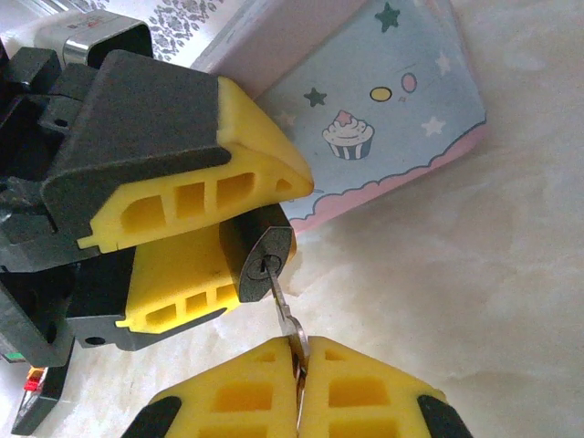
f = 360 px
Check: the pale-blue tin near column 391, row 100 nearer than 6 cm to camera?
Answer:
No.
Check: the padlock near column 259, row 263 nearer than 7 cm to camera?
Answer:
No.
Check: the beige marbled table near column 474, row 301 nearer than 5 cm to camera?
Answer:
No.
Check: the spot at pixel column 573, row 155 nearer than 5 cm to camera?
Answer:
No.
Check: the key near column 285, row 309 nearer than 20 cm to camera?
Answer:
Yes.
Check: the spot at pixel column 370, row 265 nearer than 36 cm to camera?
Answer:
Yes.
